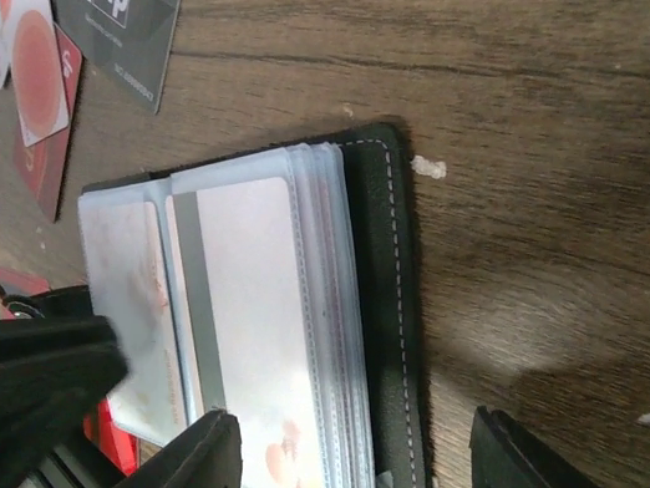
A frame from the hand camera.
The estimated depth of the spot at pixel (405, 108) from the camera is 10.4 centimeters.
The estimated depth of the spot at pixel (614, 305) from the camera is 8.1 centimeters.
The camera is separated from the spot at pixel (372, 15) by 10.7 centimeters.
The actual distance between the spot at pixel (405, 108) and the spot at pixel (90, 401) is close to 13.4 centimeters.
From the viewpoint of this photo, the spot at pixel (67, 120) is 21.0 centimeters away.
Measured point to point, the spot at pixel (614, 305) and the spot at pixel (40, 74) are 24.1 centimeters apart.
